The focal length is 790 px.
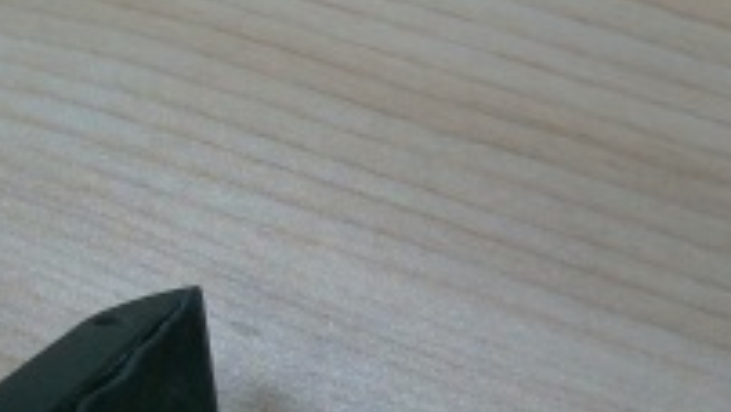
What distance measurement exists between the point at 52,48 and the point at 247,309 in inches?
2.33

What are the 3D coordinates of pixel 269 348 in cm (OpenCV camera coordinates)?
(-1.2, 1.9, 10.5)

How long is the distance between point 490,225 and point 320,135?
0.030m

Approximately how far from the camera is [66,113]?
0.131 metres

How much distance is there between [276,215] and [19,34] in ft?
0.189

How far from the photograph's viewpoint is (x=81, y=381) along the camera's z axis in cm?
7.0

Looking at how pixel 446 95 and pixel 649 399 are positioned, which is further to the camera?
pixel 446 95

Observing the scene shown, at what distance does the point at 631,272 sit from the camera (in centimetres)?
10.1

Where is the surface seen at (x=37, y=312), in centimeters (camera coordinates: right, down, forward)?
(-4.3, 1.5, 11.4)

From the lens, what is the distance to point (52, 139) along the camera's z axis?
0.129 meters

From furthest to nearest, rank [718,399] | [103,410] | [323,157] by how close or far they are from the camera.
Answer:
[323,157] > [718,399] > [103,410]

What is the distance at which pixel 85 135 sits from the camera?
12.8 cm

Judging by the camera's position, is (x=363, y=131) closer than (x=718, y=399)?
No

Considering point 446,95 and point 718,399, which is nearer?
point 718,399

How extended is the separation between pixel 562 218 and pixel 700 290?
0.021 meters

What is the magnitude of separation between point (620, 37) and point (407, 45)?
0.034m

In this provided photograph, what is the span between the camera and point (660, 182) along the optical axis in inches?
4.24

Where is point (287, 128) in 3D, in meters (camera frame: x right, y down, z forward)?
(-0.011, -0.011, 0.123)

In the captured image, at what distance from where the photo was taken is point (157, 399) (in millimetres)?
78

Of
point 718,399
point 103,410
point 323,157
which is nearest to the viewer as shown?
point 103,410

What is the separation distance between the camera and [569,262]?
104mm

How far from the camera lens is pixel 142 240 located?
4.61 inches

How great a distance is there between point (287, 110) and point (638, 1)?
59mm
